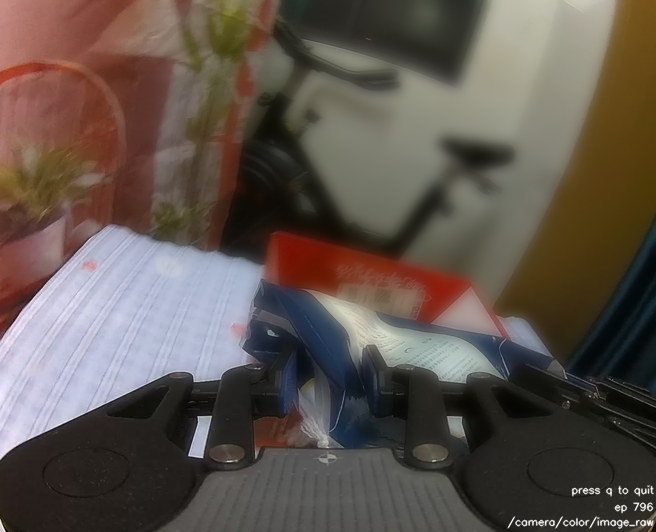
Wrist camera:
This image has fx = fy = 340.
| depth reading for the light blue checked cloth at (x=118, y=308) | 40.1 centimeters |
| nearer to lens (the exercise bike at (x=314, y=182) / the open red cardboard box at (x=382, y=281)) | the open red cardboard box |
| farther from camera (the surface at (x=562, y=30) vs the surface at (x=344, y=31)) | the surface at (x=344, y=31) |
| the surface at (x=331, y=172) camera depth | 136.2 centimeters |
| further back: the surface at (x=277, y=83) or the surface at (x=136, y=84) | the surface at (x=277, y=83) |
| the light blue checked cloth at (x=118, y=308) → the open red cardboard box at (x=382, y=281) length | 36.4 centimeters |
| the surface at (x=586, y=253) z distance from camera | 69.8 centimeters |
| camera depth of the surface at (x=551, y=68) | 89.5 centimeters |
